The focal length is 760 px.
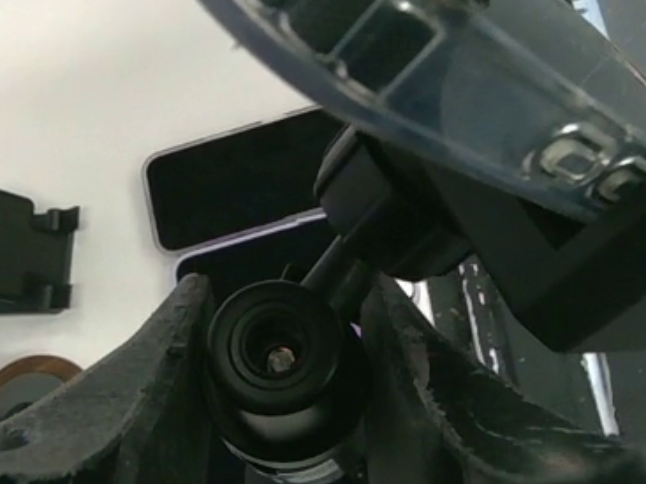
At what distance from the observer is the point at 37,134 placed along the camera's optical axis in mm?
548

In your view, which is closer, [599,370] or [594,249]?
[594,249]

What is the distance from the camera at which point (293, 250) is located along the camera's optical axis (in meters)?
0.488

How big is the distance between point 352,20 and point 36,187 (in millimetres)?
513

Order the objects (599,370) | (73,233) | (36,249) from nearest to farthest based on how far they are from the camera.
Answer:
(599,370) < (36,249) < (73,233)

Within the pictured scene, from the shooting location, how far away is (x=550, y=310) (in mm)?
90

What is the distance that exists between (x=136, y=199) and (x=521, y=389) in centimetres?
28.0

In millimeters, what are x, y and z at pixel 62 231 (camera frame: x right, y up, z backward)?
(-177, 8, -509)

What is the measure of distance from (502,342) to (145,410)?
0.402 metres

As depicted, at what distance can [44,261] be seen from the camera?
1.619ft

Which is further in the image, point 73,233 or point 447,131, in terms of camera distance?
point 73,233

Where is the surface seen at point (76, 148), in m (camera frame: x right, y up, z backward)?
(-0.178, 0.068, -0.540)

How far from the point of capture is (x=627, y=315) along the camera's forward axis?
8.8 cm

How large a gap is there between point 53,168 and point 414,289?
10.66 inches

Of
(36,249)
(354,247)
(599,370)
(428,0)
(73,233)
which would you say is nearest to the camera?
(428,0)

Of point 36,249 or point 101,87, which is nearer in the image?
point 36,249

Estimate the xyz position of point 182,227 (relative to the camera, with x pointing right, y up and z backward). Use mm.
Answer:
(-94, 10, -503)

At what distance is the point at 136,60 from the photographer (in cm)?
55.3

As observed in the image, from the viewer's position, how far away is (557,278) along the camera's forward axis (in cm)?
8.9

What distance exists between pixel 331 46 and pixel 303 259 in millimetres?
417

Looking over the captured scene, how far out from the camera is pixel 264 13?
0.224 feet

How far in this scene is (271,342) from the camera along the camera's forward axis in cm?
10.6
